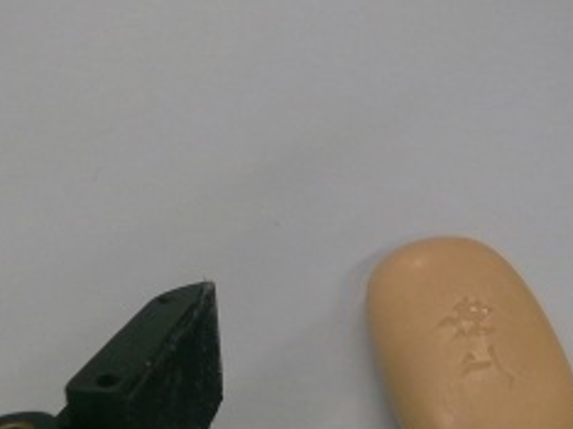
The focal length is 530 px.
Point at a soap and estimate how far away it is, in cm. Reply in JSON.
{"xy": [473, 364], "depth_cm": 15.8}
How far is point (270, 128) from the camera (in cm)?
23.7
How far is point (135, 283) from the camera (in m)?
0.198
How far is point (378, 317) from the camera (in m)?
0.174
